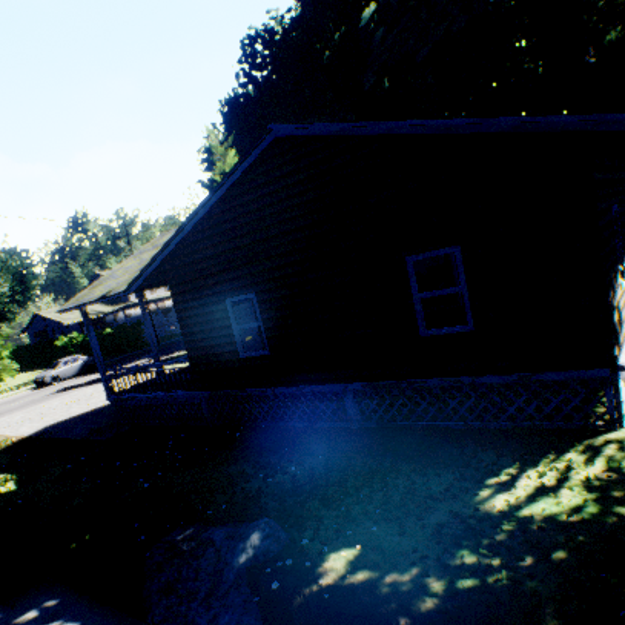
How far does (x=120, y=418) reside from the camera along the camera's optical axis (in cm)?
1697

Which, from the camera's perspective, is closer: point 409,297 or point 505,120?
point 505,120

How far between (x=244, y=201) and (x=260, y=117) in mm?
44417

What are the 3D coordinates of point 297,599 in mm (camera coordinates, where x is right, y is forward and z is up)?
(-188, 5760, -3576)

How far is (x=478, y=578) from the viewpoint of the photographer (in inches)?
216

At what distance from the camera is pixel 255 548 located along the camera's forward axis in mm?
6681

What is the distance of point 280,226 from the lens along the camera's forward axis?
11.4m

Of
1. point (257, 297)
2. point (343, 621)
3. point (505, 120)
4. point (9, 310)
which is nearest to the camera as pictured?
point (343, 621)

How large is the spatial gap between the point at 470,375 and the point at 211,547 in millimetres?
5793

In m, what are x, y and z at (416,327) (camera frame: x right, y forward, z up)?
(2.05, 10.13, -0.35)

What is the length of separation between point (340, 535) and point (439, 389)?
4288mm

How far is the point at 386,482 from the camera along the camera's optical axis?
8191 millimetres

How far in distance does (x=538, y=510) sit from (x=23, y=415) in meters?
24.8

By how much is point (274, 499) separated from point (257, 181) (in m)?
7.04

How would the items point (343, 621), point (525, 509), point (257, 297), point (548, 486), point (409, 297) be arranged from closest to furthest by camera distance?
1. point (343, 621)
2. point (525, 509)
3. point (548, 486)
4. point (409, 297)
5. point (257, 297)

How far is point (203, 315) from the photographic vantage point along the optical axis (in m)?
13.4

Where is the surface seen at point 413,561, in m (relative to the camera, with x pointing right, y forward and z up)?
(1.24, 5.90, -3.07)

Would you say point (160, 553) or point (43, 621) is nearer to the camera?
point (160, 553)

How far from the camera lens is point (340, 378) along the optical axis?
11.4 meters

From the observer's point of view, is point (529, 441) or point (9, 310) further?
point (9, 310)

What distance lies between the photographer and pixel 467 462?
8.36 m

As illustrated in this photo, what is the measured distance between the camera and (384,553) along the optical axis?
6252mm

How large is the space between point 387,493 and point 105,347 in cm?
4741
